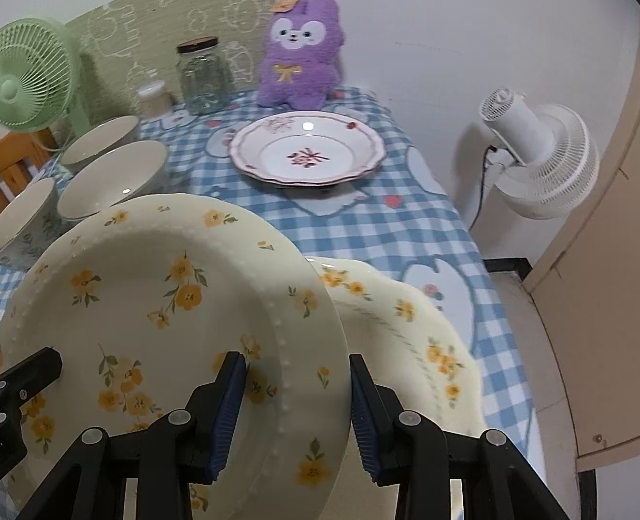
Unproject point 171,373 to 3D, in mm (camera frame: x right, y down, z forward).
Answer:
(-71, 54, 123)

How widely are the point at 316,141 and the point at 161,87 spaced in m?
0.325

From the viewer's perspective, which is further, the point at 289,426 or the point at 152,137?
the point at 152,137

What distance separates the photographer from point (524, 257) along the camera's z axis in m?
1.121

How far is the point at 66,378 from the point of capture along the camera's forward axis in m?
0.110

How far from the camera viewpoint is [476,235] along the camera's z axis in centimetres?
99.5

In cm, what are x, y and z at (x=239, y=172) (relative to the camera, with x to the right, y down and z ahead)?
(-9.3, -10.6, 33.4)

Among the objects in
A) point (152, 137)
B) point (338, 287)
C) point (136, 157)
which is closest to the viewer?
point (338, 287)

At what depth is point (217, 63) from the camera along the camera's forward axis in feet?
1.306

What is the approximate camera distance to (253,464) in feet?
0.292

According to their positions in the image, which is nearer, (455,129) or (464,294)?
(464,294)

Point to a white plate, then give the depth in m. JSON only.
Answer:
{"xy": [307, 149], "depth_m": 0.357}

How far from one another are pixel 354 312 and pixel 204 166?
264 millimetres

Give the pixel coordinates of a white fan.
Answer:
(541, 157)

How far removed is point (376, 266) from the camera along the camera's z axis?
0.247 metres

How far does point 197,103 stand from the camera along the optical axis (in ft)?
1.434

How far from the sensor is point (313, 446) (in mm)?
88

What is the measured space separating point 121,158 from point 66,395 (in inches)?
10.26

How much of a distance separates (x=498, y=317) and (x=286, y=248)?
0.197 metres
